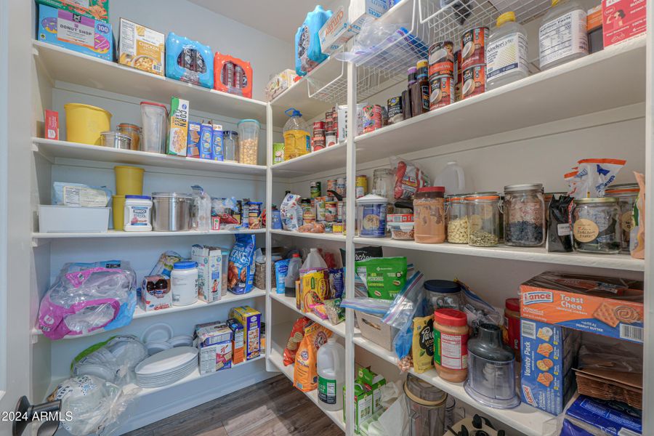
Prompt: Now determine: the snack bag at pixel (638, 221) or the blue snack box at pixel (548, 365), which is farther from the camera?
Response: The blue snack box

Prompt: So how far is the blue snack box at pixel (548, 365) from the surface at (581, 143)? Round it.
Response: 62 cm

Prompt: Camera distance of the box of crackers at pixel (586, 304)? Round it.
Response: 68 cm

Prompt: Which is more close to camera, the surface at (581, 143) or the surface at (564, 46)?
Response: The surface at (564, 46)

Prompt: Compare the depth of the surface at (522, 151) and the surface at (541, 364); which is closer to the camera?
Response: The surface at (541, 364)

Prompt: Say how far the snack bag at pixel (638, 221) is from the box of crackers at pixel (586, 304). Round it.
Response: 20 cm

